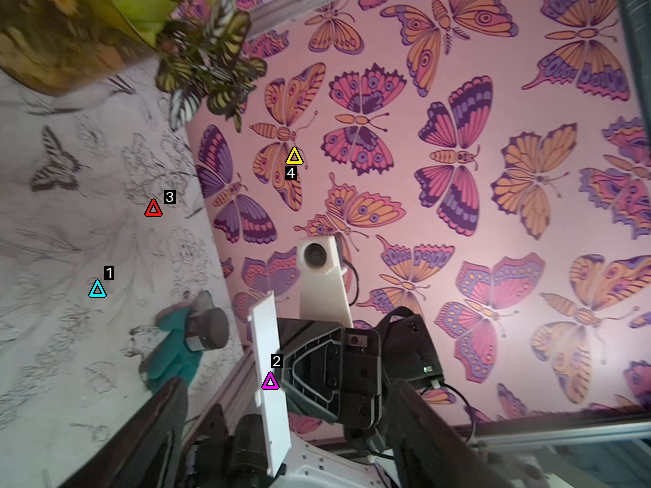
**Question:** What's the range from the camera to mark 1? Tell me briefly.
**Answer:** Approximately 12.5 in.

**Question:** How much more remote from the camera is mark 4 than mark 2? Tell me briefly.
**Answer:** Something like 19.4 in.

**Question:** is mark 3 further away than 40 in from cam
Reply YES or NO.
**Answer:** NO

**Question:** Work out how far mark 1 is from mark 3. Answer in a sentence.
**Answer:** They're about 7.1 in apart.

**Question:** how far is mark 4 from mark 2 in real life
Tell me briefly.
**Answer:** Around 22.3 in, point to point.

